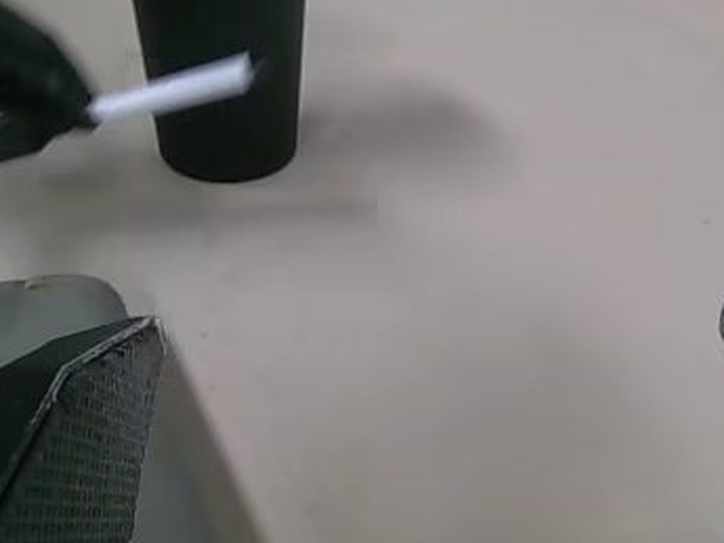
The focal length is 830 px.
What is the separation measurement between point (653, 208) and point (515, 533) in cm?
18.3

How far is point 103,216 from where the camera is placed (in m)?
0.325

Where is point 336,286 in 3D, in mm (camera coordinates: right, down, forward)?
(-9, 5, 298)

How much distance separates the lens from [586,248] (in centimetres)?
32.3

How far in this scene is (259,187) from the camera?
1.147ft

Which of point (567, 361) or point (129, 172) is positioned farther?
point (129, 172)

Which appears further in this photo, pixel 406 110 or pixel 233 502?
pixel 406 110

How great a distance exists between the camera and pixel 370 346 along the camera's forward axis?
273 millimetres

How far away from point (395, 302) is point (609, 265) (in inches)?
3.40

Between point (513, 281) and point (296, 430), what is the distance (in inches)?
4.16

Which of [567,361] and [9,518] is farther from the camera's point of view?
[567,361]

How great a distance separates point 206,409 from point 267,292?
0.059 metres

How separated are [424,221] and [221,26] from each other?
0.107 metres

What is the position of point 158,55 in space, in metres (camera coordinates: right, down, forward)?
(-0.078, -0.083, 0.324)

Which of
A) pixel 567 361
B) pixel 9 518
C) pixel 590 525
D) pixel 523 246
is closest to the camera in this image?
pixel 9 518

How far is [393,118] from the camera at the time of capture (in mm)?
407

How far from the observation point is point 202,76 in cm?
31.0

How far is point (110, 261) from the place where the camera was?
0.302 metres

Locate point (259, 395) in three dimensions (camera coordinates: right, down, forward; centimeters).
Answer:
(-3.1, 3.7, 25.3)

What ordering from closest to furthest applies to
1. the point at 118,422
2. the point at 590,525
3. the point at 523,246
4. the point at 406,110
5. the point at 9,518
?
the point at 9,518
the point at 118,422
the point at 590,525
the point at 523,246
the point at 406,110

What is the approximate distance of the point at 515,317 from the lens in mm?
288

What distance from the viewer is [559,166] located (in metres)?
0.375

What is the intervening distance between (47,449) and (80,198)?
283mm
